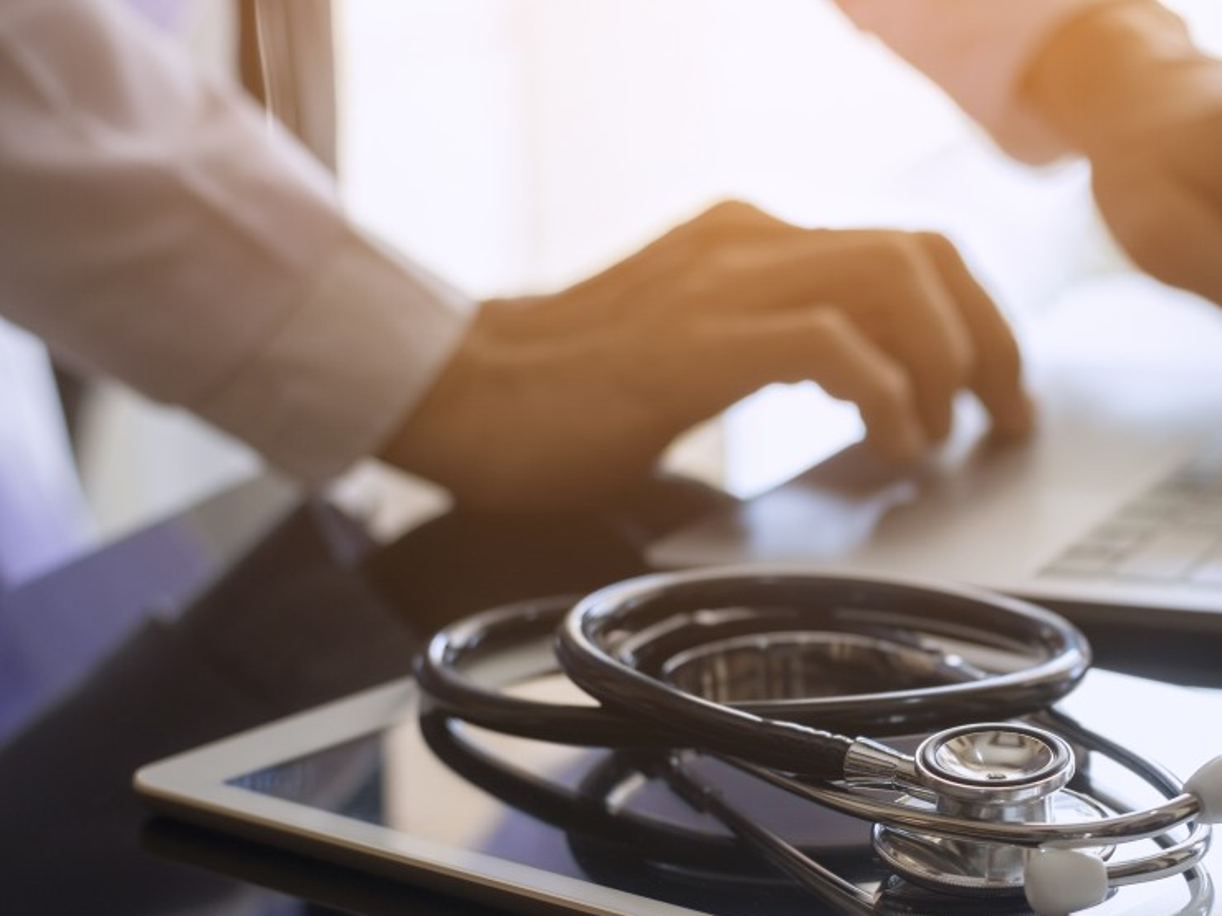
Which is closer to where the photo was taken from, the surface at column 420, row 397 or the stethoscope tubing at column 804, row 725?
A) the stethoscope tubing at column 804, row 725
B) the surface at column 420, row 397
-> A
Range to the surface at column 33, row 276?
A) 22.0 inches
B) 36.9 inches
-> B
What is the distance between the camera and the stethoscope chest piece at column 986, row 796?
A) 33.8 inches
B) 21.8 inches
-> B
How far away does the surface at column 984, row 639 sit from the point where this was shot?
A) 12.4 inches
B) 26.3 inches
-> B
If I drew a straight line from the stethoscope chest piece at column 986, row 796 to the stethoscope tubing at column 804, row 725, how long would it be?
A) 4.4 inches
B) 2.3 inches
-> B
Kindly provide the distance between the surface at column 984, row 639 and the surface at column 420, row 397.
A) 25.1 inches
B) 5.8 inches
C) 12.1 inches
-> C
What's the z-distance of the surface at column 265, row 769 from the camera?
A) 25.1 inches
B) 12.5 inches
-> A
